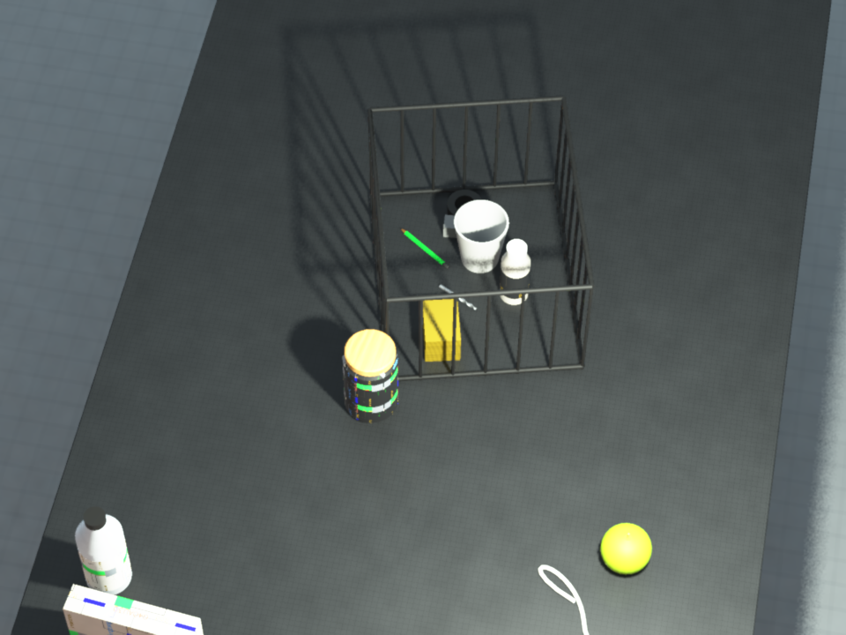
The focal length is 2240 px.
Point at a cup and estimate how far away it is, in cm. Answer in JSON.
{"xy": [480, 234], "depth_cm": 344.7}
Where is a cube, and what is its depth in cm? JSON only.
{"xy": [449, 227], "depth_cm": 345.2}
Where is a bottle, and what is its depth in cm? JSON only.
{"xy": [515, 271], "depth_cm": 333.1}
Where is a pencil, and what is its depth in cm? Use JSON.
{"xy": [426, 249], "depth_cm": 345.1}
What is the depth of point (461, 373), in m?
3.322
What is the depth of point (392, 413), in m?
3.286
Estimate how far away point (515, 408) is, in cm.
330.0
